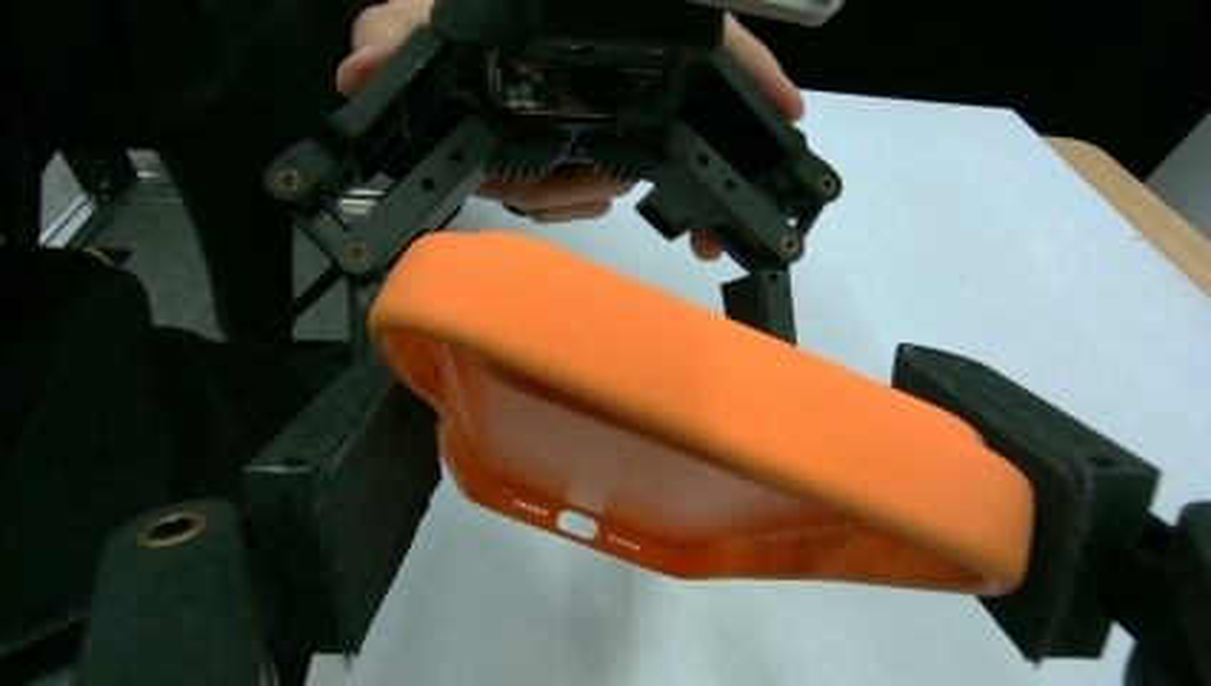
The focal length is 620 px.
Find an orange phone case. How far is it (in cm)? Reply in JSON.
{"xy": [535, 375], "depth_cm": 5.6}
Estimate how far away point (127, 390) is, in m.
0.278
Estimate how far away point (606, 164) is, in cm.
16.7
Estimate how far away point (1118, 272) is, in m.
0.411
